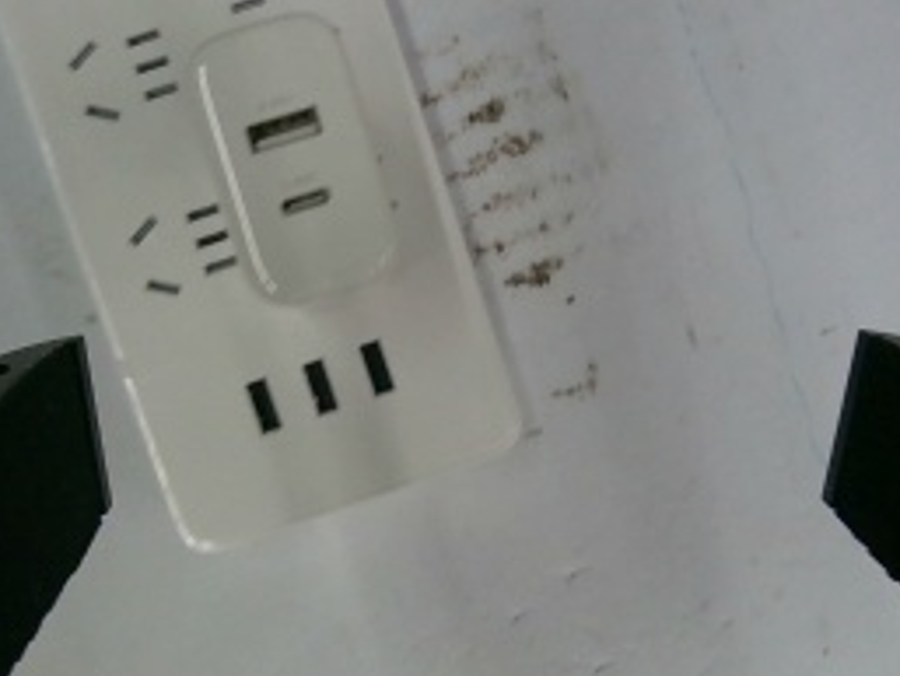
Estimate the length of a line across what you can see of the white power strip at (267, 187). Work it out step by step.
True size ~ 8.4 cm
Endpoints: (81, 252), (425, 133)
Apparent size = sqrt((425 - 81)**2 + (252 - 133)**2) = 364 px
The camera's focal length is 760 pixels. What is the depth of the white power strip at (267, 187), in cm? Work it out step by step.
Distance from the camera = focal length * true size / apparent size = 760 * 8.4 / 364 = 17.5 cm
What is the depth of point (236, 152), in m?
0.17
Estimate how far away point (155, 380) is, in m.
0.18
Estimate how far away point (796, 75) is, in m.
0.21
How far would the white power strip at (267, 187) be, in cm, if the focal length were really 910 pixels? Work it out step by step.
Distance from the camera = focal length * true size / apparent size = 910 * 8.4 / 364 = 21.0 cm
